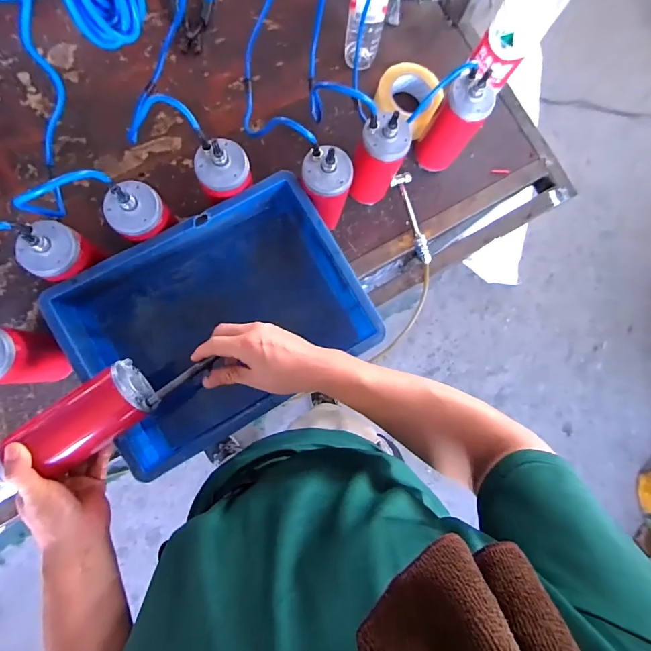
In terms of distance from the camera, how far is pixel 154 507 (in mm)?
1353

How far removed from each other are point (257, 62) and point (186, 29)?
139 millimetres

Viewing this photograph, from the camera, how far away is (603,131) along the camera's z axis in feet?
5.327

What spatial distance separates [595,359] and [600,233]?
539 mm

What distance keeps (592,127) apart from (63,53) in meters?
1.871

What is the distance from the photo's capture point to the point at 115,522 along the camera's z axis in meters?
1.335

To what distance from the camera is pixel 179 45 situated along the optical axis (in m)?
0.726

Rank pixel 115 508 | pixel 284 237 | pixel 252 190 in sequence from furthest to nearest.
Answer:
pixel 115 508
pixel 284 237
pixel 252 190

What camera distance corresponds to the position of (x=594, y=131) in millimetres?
1614

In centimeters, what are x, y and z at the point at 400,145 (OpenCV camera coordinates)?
(11.2, -26.9, 57.3)

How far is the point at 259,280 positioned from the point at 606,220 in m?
1.677

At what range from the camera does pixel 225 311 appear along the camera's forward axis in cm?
71.9

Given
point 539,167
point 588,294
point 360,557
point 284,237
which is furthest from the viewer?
point 588,294

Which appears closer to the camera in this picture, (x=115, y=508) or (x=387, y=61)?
(x=387, y=61)

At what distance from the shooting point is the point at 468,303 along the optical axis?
1.545m

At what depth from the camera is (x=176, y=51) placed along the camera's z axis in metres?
0.724

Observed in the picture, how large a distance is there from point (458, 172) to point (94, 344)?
2.341ft

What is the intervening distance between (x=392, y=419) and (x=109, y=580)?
36.4 cm

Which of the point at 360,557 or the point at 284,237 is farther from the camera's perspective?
the point at 284,237

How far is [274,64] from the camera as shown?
762 mm

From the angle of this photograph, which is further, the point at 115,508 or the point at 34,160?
the point at 115,508

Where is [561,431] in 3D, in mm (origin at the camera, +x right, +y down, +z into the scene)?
(934, 421, 1513)

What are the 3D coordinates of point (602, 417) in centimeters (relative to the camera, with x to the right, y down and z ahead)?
(112.3, 37.2, 155.1)
